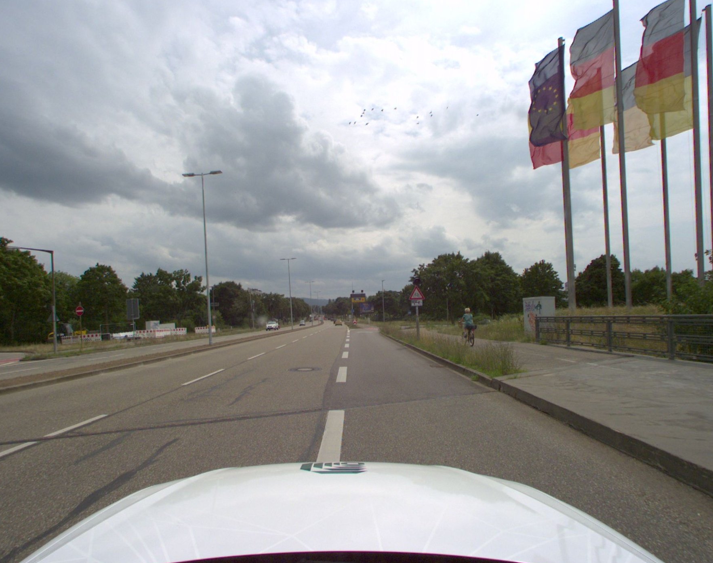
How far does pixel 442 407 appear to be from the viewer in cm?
660

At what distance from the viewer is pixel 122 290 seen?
58.5m

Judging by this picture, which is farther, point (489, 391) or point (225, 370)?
point (225, 370)

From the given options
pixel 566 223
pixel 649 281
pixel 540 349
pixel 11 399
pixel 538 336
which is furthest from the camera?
pixel 649 281

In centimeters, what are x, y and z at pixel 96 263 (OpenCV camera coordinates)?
(-4113, -284, 5922)

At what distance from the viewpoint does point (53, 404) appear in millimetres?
6914

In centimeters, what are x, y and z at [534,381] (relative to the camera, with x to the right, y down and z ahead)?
(348, 196, 790)

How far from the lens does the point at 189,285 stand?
66.6 metres

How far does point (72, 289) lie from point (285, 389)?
6306 cm

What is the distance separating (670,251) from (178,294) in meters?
65.0

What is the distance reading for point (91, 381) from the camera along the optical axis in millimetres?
9913

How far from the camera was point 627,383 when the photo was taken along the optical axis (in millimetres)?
7194

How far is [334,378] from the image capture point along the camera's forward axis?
32.2ft

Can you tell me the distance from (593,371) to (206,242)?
2041 cm

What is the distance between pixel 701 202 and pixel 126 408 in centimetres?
3049

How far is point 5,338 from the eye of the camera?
52.3 metres

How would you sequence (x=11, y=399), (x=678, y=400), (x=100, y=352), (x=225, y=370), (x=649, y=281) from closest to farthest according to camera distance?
(x=678, y=400)
(x=11, y=399)
(x=225, y=370)
(x=100, y=352)
(x=649, y=281)

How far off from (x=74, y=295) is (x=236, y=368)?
70.9 m

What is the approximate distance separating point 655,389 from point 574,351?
245 inches

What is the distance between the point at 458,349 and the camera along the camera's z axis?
12.0 meters

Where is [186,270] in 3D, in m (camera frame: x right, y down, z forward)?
(-30.48, -1.80, 68.08)

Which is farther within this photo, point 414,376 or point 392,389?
point 414,376

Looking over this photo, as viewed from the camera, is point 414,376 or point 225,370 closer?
point 414,376
